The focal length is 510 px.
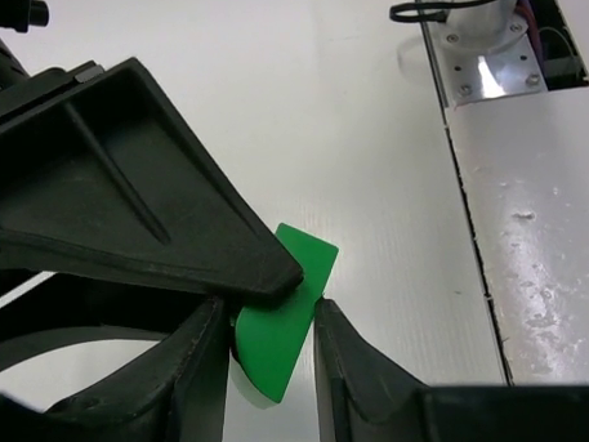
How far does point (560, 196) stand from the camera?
15.97 inches

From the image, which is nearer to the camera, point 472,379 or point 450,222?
point 472,379

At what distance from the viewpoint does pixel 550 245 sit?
1.270ft

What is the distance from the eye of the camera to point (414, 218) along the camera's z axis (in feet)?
1.384

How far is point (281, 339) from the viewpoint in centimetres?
13.5

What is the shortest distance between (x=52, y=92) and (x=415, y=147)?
1.173 feet

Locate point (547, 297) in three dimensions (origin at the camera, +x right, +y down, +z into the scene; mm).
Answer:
(187, 56, 369)

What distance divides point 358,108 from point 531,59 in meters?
0.164

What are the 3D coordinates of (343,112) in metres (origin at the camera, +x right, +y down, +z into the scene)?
(0.047, -0.102, 0.487)

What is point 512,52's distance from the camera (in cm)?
48.1

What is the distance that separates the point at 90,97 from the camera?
5.64 inches

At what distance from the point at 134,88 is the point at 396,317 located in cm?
28.8

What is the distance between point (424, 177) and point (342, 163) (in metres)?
0.074

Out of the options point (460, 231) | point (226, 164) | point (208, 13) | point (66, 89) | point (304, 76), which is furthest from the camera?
point (208, 13)

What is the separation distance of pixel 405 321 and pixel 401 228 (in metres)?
0.080

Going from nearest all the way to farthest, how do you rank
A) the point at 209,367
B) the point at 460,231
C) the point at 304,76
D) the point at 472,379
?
the point at 209,367, the point at 472,379, the point at 460,231, the point at 304,76

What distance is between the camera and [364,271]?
0.406 metres

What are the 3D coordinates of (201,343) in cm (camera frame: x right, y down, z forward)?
(-2.0, 2.6, 10.5)

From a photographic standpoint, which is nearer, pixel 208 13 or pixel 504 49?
pixel 504 49

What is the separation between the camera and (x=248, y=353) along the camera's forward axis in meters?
0.133

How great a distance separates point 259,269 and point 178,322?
56mm

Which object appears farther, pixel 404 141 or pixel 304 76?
pixel 304 76

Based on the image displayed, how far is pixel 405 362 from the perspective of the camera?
36.6 cm
